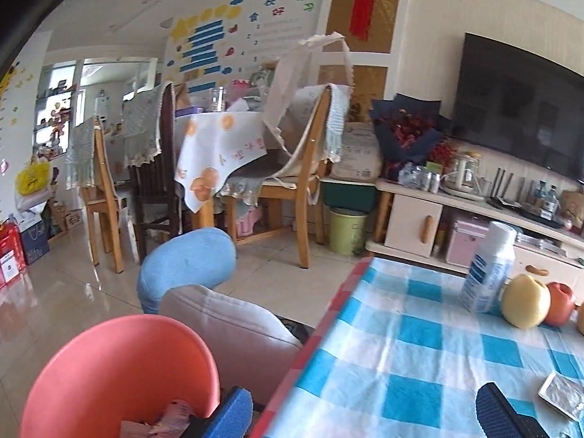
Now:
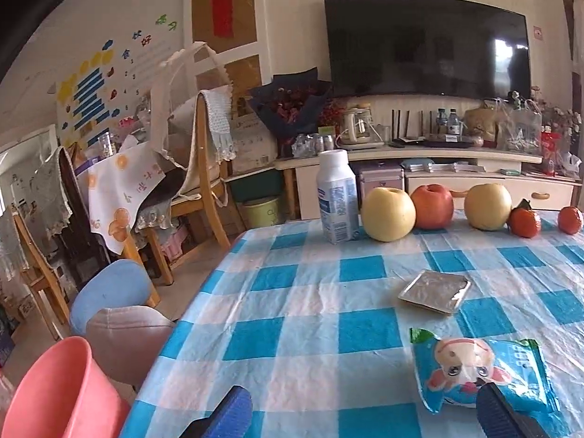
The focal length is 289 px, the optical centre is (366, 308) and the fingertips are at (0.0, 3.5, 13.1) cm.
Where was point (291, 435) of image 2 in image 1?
out of view
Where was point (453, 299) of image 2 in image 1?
[577, 408]
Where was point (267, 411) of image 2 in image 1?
out of view
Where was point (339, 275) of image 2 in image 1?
[484, 353]
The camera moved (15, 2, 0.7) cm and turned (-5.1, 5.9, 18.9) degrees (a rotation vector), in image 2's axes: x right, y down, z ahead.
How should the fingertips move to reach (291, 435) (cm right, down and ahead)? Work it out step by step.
Same point in image 1: out of view, so can't triangulate
Depth by eye ≈ 18.3 cm
Right of the camera ≈ -5.2 cm
Down from the camera ≈ 8.8 cm
Offset = (right, down, depth) − fingertips = (-5.2, 8.8, 18.3) − (0.0, 3.5, 13.1) = (-5.2, 5.3, 5.2) cm
If I closed now, would that point be between the fingertips? no
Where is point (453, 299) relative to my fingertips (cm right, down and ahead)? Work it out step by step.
Same point in image 1: (577, 408)
Lens distortion: too large to triangulate
Depth by eye ≈ 27.3 cm
Right of the camera ≈ 8.5 cm
Down from the camera ≈ -0.9 cm
Offset = (right, down, depth) − fingertips = (8.5, -0.9, 27.3) − (0.0, 3.5, 13.1) = (8.5, -4.4, 14.2) cm
If I closed now, would that point be between the fingertips? no
